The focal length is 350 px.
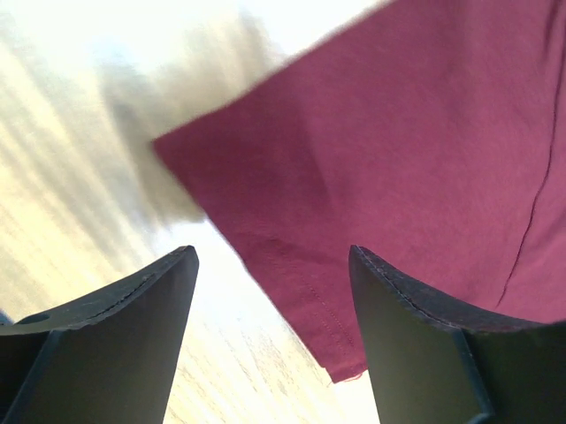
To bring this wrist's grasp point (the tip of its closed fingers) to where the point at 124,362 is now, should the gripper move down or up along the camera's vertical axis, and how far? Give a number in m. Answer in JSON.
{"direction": "down", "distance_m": 0.021}

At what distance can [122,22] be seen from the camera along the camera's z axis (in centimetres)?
12.3

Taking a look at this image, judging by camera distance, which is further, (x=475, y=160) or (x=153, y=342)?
(x=475, y=160)

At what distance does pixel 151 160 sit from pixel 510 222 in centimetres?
18.7

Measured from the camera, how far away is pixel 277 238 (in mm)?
173

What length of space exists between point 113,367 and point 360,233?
0.128 meters

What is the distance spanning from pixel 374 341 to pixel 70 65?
14.8 centimetres

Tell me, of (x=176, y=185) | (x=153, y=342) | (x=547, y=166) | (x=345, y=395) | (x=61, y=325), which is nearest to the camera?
(x=61, y=325)

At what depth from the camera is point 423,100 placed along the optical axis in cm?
15.0

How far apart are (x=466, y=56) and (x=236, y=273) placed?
0.474 ft

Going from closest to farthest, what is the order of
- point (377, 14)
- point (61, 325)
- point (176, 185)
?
point (61, 325) → point (377, 14) → point (176, 185)

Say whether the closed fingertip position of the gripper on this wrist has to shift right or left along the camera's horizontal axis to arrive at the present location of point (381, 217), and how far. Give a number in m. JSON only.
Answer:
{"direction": "right", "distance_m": 0.054}

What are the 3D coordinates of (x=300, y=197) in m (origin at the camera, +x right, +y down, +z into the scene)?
(0.007, -0.009, 0.164)

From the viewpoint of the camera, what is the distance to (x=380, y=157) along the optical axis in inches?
6.29

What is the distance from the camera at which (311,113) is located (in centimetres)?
14.7

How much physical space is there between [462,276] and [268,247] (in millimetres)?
118

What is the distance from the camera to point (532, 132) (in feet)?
0.536

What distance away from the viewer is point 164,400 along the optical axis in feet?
0.375

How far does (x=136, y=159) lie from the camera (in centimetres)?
14.6

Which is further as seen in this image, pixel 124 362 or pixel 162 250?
pixel 162 250

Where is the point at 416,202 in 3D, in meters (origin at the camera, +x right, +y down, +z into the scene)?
(0.066, -0.007, 0.174)

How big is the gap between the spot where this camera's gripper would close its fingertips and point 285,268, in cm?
3.4

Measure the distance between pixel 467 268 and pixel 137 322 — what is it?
17.9 cm

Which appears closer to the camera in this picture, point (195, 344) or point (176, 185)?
point (176, 185)

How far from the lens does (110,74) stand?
13.0 centimetres

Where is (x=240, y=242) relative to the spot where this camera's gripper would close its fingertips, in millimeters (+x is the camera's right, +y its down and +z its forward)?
(-16, -4, 21)

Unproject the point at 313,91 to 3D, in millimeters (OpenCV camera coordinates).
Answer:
(12, -52, 143)
